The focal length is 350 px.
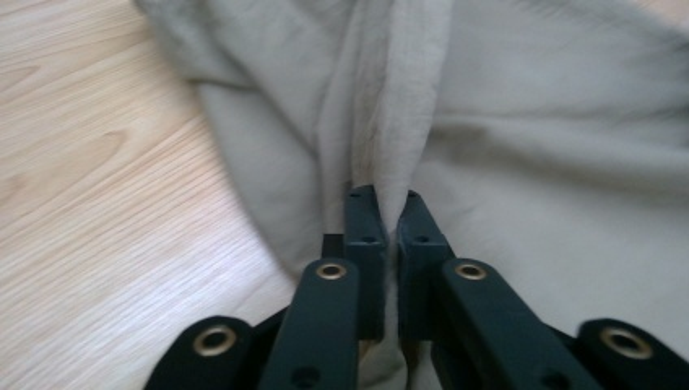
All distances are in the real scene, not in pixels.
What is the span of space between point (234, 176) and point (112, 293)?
0.199ft

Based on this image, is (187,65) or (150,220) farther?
(187,65)

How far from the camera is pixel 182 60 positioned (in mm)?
165

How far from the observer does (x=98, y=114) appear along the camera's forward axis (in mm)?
163

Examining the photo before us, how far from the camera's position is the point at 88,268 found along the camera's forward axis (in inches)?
5.12

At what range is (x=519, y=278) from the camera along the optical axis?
12.1cm

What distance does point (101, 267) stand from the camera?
0.429 ft

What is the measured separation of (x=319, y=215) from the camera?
12.8 cm

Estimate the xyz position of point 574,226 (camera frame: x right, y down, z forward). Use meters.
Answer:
(0.092, 0.012, 0.140)

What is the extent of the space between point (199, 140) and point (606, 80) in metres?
0.210

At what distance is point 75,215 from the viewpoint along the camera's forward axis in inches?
5.50

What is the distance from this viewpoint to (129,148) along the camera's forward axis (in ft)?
0.511

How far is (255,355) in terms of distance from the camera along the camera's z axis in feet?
0.195

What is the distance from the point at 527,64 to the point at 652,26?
0.087 m

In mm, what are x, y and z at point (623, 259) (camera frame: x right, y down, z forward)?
(103, 24, 130)

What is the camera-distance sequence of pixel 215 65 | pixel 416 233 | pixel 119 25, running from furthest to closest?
pixel 119 25 → pixel 215 65 → pixel 416 233

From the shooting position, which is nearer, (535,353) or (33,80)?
(535,353)

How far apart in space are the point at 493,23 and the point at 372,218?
170 millimetres

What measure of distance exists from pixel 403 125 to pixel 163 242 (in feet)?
0.331

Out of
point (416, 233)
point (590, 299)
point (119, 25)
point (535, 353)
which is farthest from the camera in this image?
point (119, 25)

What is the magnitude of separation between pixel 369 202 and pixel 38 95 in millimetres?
174

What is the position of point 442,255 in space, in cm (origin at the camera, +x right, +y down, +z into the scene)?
(2.2, 1.3, 7.9)

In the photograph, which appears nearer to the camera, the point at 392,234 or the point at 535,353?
the point at 535,353
